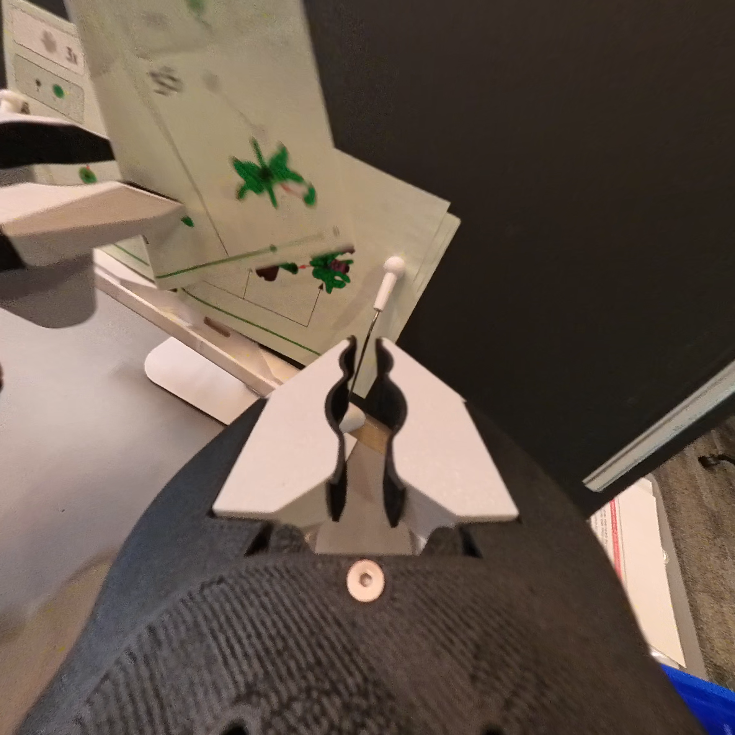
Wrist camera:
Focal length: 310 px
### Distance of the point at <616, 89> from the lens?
11.0 centimeters.

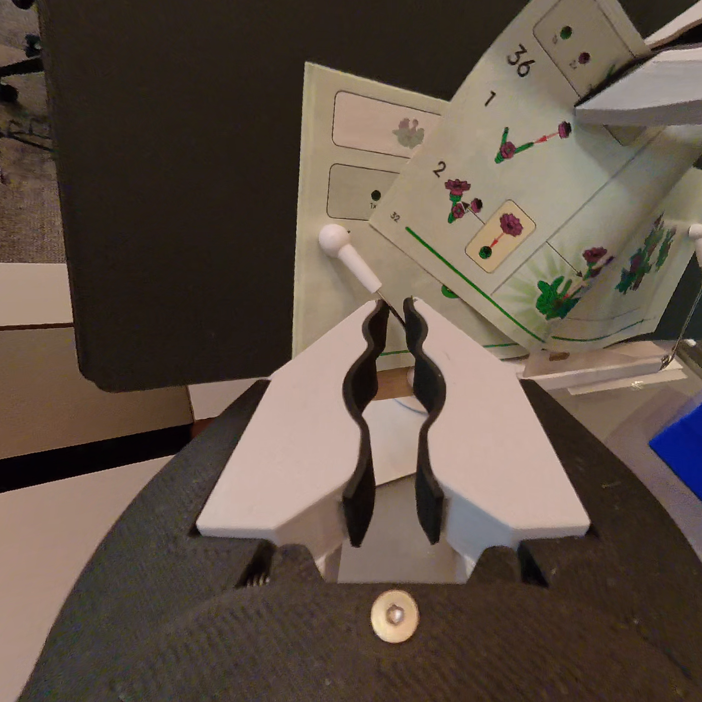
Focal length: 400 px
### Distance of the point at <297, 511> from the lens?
6.8 centimeters.

